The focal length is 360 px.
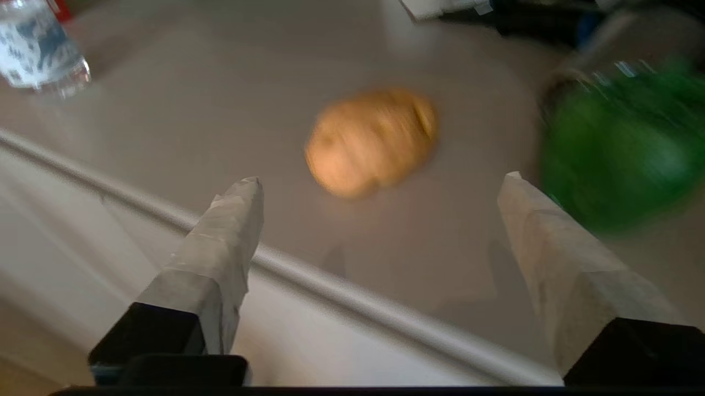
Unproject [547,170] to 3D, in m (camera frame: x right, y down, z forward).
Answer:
(0.110, -0.016, 0.202)

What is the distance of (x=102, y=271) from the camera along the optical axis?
1.275ft

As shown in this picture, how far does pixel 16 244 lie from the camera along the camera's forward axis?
0.49 m

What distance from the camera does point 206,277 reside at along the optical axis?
0.266 feet

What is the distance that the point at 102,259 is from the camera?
1.148ft

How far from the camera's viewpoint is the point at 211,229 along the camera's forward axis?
97mm

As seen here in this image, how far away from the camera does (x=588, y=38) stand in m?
0.30

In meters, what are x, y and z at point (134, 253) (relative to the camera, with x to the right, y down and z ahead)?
(-0.185, 0.047, 0.294)

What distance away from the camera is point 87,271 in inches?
16.68

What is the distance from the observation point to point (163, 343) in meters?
0.06

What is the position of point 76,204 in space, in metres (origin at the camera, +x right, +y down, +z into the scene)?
(-0.215, 0.005, 0.271)

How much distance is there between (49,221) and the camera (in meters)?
0.33
